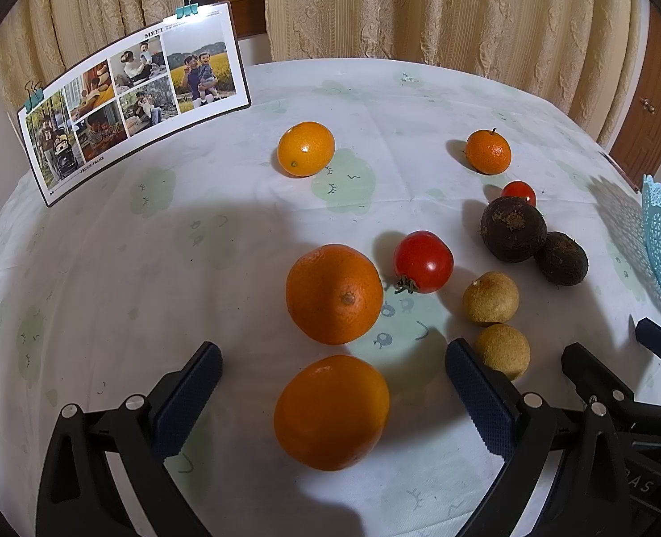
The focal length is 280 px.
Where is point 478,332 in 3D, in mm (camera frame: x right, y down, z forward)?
(71, 31, 115)

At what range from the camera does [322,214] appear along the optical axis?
0.523 ft

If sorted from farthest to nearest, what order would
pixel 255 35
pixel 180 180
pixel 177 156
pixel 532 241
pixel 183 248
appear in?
pixel 255 35 > pixel 177 156 > pixel 180 180 > pixel 183 248 > pixel 532 241

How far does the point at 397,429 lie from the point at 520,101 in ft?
1.666

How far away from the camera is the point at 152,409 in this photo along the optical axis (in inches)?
2.41

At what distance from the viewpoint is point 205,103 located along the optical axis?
0.240 meters

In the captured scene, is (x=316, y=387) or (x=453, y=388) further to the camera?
(x=453, y=388)

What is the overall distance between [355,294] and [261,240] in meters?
0.075

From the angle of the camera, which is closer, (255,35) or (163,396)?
(163,396)

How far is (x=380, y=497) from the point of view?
0.077 metres

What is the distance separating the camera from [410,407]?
99 millimetres

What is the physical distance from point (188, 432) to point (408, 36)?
0.715 metres

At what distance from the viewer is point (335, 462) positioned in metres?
0.065

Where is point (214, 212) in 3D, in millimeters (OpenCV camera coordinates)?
(-74, -36, 163)

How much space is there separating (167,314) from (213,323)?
1.13 inches

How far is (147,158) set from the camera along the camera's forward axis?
0.708ft

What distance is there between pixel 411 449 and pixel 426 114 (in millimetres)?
288

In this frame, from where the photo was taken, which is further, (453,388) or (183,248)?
(183,248)

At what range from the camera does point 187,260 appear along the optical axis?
0.464 feet

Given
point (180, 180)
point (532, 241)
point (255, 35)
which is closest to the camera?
point (532, 241)

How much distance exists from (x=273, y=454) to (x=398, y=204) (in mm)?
150

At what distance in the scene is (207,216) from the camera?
161 millimetres

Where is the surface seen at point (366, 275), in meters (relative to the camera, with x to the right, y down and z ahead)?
(0.013, 0.003, 0.100)
